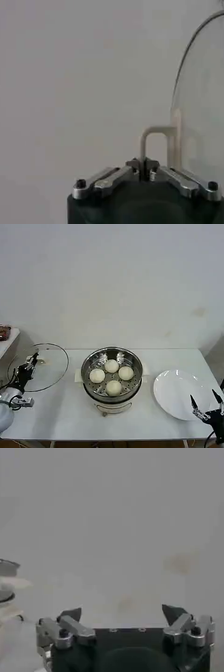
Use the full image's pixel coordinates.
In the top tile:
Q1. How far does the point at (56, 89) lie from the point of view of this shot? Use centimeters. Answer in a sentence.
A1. The point at (56, 89) is at a depth of 58.0 cm.

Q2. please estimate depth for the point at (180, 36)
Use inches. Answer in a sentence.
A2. Relative to the camera, the point at (180, 36) sits at a depth of 20.6 in.

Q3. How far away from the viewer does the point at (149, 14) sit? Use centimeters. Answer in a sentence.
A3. From the viewpoint of this photo, the point at (149, 14) is 54.3 cm away.

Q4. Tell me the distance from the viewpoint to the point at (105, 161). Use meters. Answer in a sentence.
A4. In this image, the depth of the point at (105, 161) is roughly 0.551 m.

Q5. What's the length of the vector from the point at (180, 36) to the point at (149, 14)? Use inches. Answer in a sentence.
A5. The direct distance between the point at (180, 36) and the point at (149, 14) works out to 4.1 in.

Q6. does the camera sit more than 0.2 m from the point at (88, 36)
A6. Yes.

